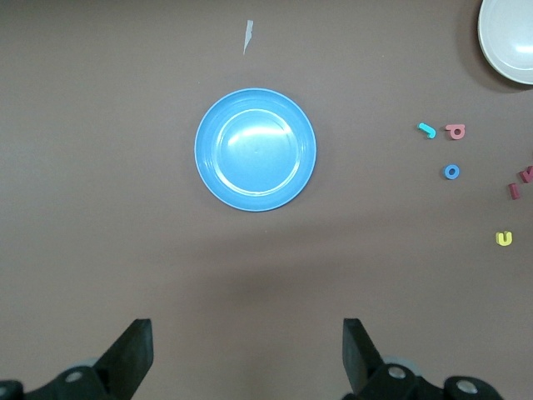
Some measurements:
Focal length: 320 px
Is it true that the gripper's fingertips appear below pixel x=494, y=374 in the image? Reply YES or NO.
NO.

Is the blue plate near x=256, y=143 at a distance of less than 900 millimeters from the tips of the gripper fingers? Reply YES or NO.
YES.

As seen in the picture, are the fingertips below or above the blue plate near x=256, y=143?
Below.

